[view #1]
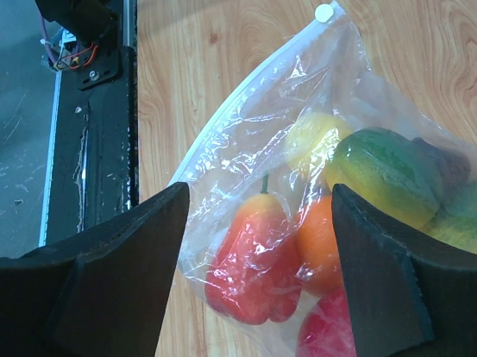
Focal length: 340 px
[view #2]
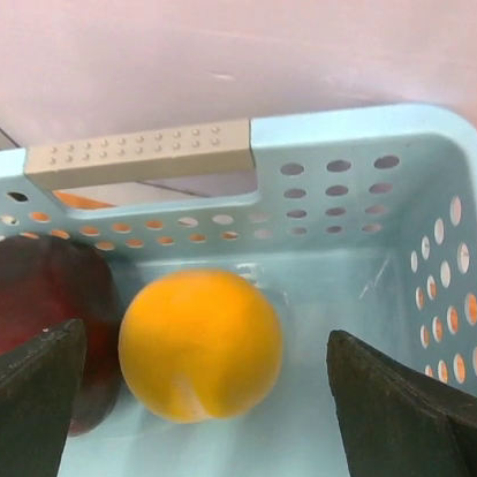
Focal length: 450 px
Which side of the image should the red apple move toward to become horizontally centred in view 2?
Right
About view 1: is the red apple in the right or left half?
Right
